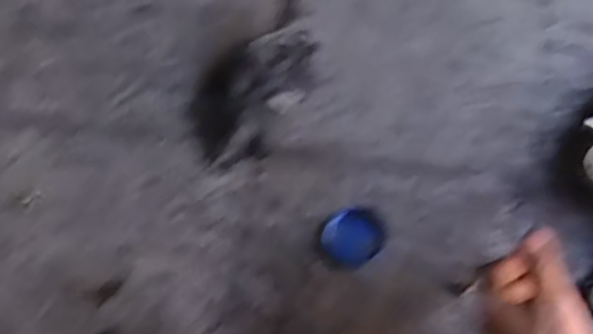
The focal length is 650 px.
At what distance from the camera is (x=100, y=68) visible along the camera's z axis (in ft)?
2.592

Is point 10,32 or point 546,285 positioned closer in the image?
point 546,285

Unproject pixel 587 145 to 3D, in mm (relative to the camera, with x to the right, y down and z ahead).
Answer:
(293, -22, 641)

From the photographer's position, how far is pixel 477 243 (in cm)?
65.9

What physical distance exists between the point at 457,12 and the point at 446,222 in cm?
24.7

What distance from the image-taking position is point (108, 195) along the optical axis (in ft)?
2.357

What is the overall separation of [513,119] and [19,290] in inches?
21.75

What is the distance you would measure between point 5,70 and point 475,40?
0.535m

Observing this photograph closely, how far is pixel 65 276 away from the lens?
0.696m

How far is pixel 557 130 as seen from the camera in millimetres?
694

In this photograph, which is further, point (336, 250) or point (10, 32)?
point (10, 32)

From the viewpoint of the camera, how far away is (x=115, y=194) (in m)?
0.717

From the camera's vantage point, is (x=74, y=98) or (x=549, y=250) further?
(x=74, y=98)

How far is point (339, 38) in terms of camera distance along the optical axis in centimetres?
73.9

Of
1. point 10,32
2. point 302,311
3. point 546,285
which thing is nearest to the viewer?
point 546,285

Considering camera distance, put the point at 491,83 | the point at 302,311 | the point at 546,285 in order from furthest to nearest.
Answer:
the point at 491,83, the point at 302,311, the point at 546,285

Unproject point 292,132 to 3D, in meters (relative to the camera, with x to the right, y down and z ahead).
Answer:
(-0.003, -0.036, 0.717)

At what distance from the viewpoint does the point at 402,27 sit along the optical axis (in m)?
0.747

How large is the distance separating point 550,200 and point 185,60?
43.8 centimetres

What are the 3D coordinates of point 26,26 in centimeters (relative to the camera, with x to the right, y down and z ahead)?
(-31.3, -16.1, 82.0)

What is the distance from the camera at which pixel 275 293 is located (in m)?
0.651

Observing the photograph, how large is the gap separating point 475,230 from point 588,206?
11.7 centimetres

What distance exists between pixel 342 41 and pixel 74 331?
41.6cm
